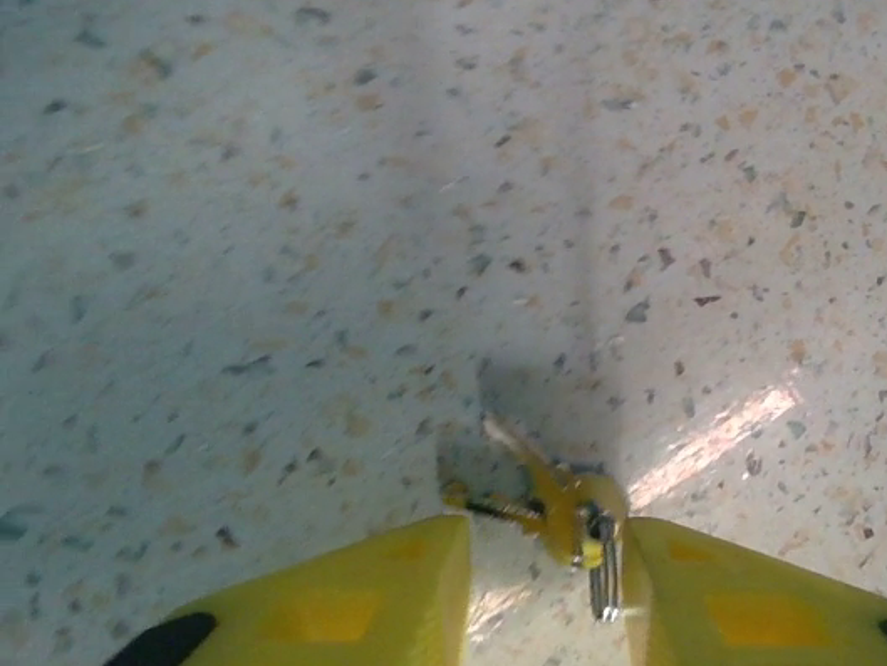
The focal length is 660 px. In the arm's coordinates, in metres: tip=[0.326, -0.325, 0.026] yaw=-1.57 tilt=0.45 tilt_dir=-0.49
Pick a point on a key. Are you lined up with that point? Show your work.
Key: pixel (562, 504)
Spot straight below the gripper: (530, 518)
Gap right in the picture ≈ 0.005 m
Gap up in the picture ≈ 0.003 m
Picture right, in the arm's axes = (cos(yaw), sin(yaw)) = (cos(-1.57), sin(-1.57)) = (0.001, -1.000)
Picture up, in the arm's axes = (-sin(yaw), cos(yaw)) = (1.000, 0.001)
Move = gap right * picture right + gap up * picture up = 0.005 * (0.001, -1.000) + 0.003 * (1.000, 0.001) = (0.003, -0.005) m
Goal = tip + move = (0.326, -0.325) + (0.003, -0.005) = (0.329, -0.330) m
Distance to move = sqrt(0.003^2 + (-0.005)^2) = 0.006 m
Lined up (within 0.02 m)? 0.006 < 0.02, so yes
